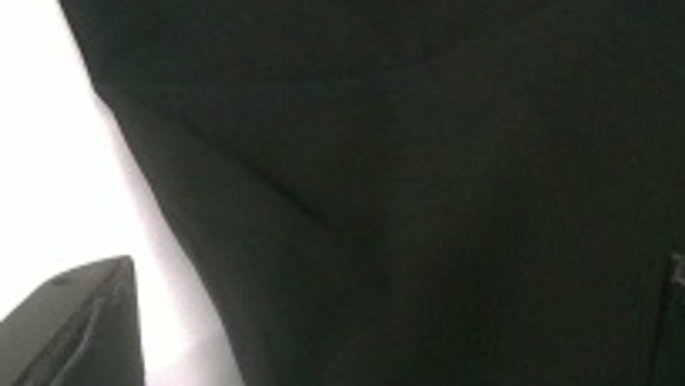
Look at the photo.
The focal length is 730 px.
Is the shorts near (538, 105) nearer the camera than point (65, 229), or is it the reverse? point (65, 229)
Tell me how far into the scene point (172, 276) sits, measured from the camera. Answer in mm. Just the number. 133
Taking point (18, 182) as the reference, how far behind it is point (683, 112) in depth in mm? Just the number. 30
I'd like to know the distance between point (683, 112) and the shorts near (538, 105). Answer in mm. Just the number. 34
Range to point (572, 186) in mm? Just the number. 155
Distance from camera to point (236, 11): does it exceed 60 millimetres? yep
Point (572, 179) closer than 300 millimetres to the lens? yep
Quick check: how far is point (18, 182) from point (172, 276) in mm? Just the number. 34
